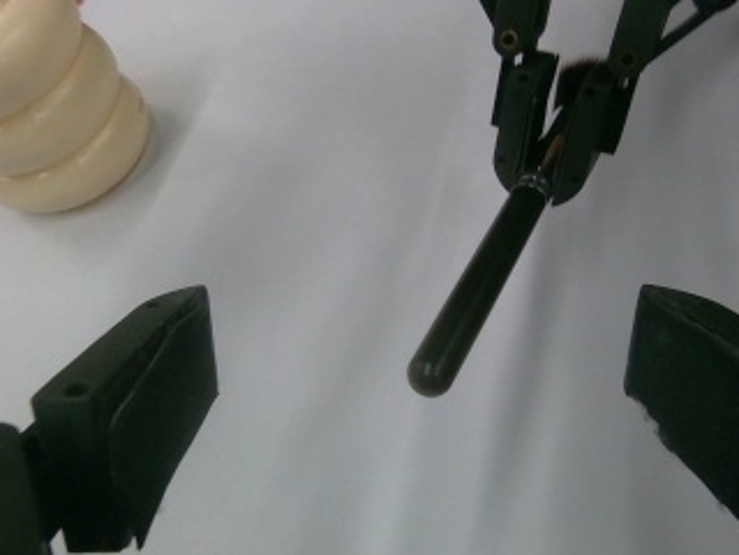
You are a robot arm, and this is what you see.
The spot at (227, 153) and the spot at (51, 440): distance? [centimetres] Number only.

25.5

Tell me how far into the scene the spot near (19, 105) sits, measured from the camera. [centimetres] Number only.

22.9

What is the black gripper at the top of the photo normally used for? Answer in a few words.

Grasping and moving objects

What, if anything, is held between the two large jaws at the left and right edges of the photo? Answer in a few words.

Nothing

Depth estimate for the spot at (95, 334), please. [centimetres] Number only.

24.9

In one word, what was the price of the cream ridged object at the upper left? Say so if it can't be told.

Unknown

